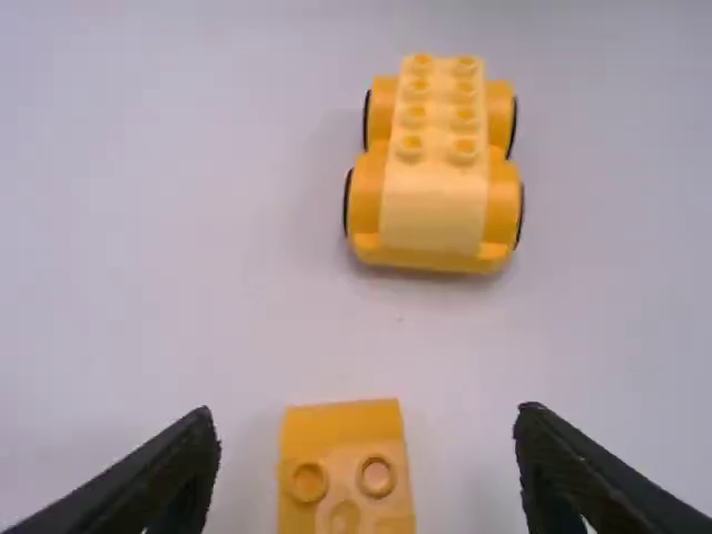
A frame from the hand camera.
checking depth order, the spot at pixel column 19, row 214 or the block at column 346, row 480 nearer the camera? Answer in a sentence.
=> Measured from the camera, the closer of the spot at pixel column 19, row 214 and the block at column 346, row 480 is the block at column 346, row 480.
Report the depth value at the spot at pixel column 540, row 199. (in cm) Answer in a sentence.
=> The camera is separated from the spot at pixel column 540, row 199 by 18.1 centimeters.
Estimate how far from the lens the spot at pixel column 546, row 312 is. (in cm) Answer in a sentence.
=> The camera sees the spot at pixel column 546, row 312 at a depth of 15.2 centimeters.
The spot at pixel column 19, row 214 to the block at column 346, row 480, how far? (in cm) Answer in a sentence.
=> The segment joining the spot at pixel column 19, row 214 and the block at column 346, row 480 has a length of 18.5 centimeters.
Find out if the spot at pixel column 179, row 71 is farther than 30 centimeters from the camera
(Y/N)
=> N
